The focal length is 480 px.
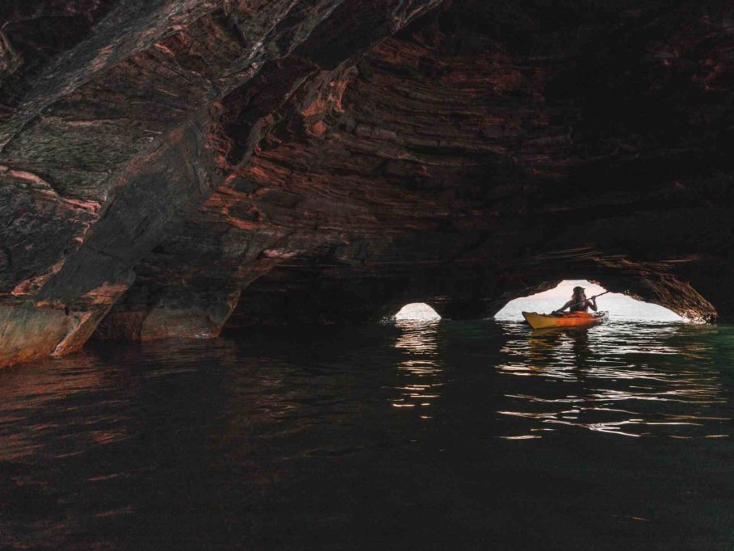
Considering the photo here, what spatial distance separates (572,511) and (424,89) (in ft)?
32.7

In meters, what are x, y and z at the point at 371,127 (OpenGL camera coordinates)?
(0.10, 3.39, -11.08)

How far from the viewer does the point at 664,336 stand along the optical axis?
518 inches

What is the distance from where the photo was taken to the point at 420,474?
114 inches

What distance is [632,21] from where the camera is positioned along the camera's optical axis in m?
9.31

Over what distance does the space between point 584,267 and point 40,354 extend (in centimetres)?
1746

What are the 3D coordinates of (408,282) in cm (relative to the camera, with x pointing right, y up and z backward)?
(162, -27, -1890)

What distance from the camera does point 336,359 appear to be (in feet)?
27.8

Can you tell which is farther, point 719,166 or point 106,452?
point 719,166

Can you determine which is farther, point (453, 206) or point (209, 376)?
point (453, 206)

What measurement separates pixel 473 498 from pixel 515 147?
35.5 ft

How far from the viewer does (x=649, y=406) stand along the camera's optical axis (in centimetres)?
454

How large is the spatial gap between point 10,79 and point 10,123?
26.0 inches

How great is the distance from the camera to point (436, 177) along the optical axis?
1263 cm

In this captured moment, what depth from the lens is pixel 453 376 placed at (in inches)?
254

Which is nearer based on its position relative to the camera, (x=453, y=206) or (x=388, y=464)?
(x=388, y=464)

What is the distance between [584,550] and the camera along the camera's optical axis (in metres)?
2.07

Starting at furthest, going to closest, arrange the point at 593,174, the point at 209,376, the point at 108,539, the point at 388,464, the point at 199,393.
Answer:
the point at 593,174 → the point at 209,376 → the point at 199,393 → the point at 388,464 → the point at 108,539

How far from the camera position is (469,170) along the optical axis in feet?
41.4

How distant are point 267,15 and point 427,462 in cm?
392

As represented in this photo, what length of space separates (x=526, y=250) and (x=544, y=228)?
1564 mm

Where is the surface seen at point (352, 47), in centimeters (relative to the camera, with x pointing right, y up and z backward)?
(-18, 287, -611)

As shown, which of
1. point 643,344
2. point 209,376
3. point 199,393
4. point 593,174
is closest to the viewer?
point 199,393
